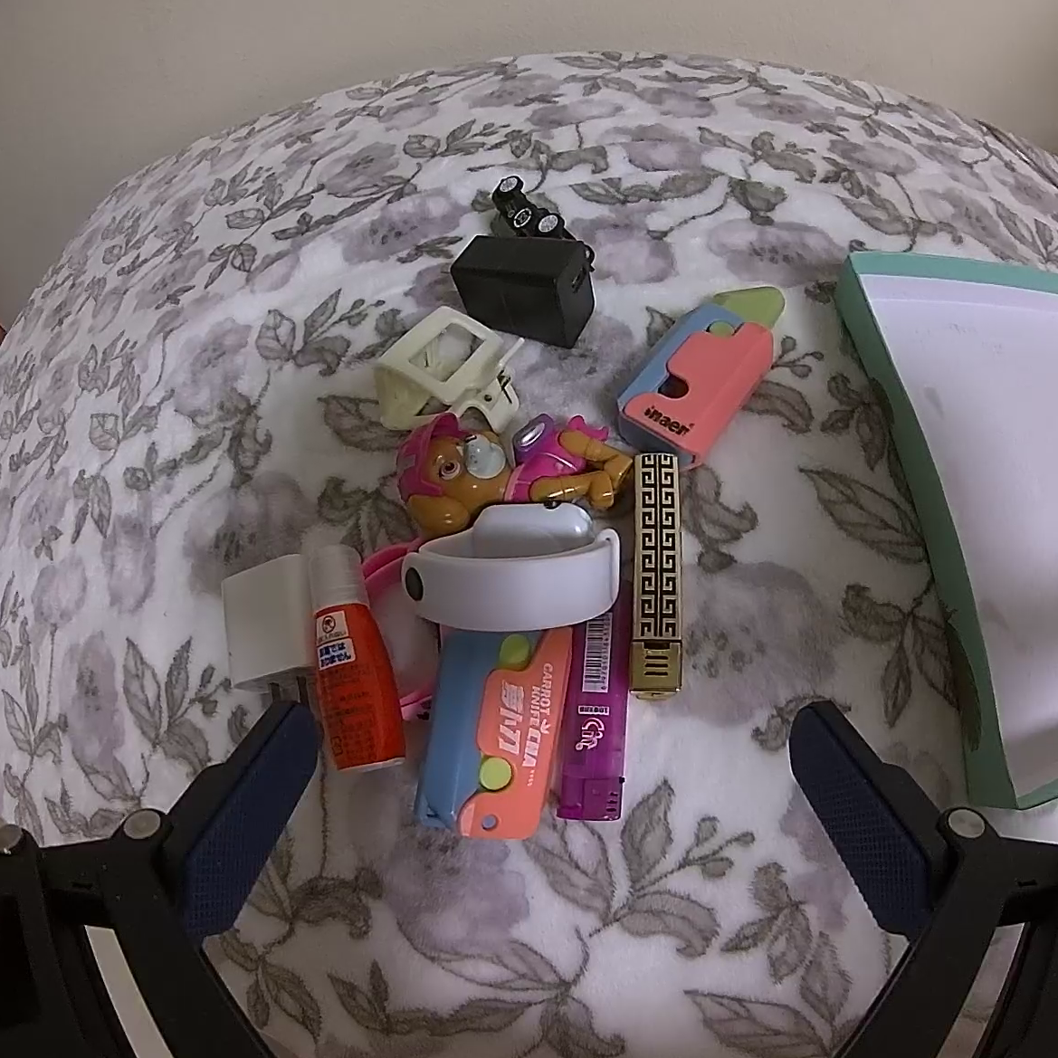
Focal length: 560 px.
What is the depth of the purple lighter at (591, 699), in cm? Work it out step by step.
Actual size ≈ 1.9 cm
Edge pixels: (566, 698), (627, 702)
Apparent size = √((627 − 566)² + (702 − 698)²) = 61 px
Distance from the camera = focal length × actual size ÷ apparent size = 560 × 1.9 ÷ 61 = 17.4 cm
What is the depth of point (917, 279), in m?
0.198
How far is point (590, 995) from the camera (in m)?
0.141
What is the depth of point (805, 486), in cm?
19.3
